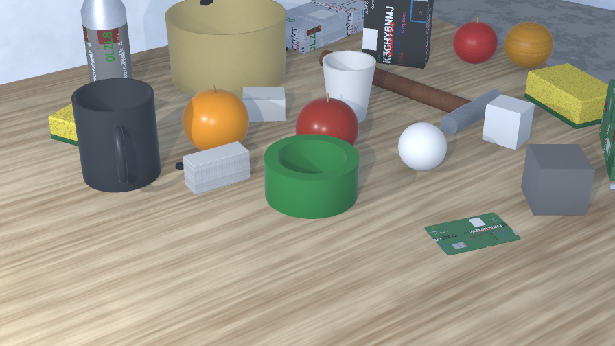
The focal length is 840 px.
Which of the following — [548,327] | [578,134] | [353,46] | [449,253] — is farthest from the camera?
[353,46]

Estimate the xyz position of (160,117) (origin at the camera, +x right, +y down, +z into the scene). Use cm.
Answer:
(-19.5, -7.4, 111.6)

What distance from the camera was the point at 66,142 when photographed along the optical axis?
104.9cm

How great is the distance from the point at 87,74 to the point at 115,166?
1.141 ft

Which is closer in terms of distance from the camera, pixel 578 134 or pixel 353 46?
pixel 578 134

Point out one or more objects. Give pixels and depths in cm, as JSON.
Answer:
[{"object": "cube", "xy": [557, 179], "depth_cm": 89.1}, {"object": "cup", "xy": [350, 81], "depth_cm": 106.0}, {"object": "box", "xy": [322, 23], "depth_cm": 131.4}, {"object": "card", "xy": [471, 233], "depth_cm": 88.2}]

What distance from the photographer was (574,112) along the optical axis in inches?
42.69

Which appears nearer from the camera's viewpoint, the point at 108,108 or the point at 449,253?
the point at 449,253

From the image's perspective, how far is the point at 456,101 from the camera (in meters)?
1.11

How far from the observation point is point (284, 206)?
90.9 cm

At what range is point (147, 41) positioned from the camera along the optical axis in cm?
158.4

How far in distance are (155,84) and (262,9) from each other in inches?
7.72

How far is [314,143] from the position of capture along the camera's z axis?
96.2cm

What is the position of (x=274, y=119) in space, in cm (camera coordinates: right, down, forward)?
(-4.4, -7.0, 110.6)

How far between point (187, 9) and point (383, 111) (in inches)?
13.23

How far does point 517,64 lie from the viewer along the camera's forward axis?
1248mm

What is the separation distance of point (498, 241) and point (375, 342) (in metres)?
0.21

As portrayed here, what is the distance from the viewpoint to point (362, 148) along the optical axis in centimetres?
104.3
